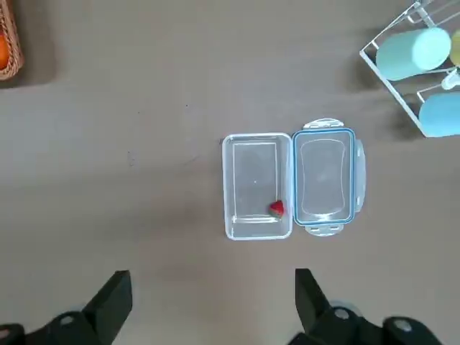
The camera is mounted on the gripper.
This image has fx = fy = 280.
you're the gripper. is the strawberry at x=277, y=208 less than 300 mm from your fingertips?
no
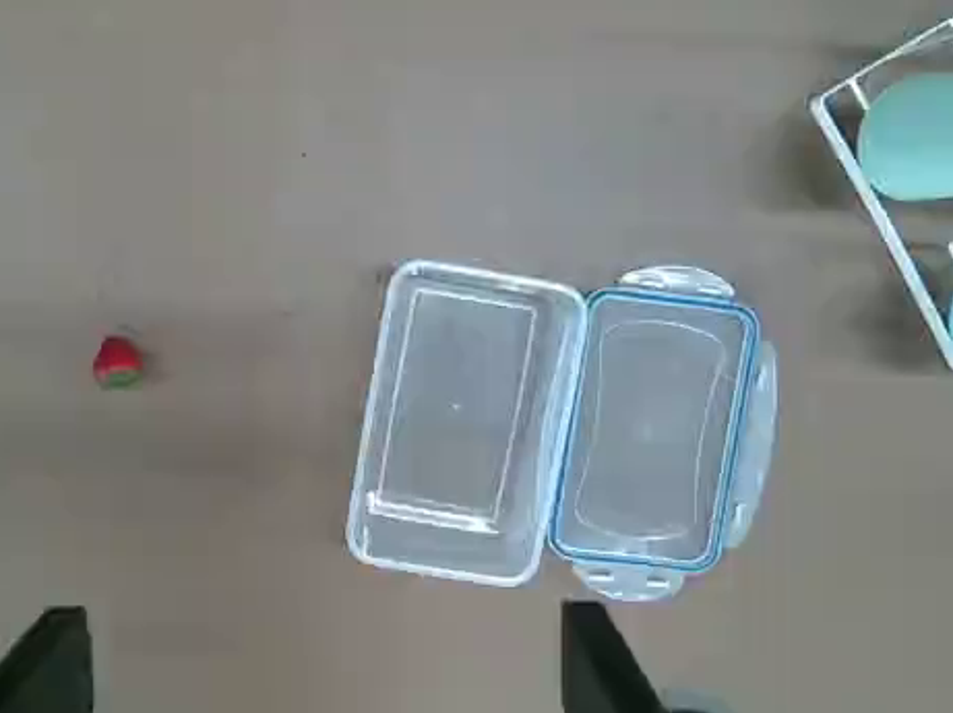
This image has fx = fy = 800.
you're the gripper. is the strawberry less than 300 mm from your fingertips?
no
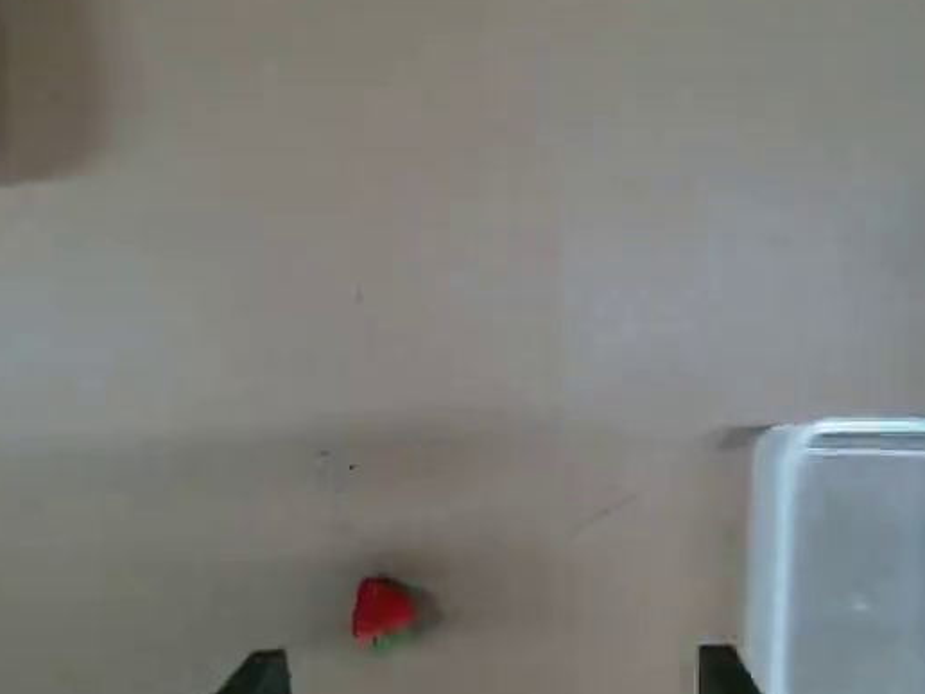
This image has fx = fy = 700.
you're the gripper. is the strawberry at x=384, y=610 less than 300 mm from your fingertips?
yes
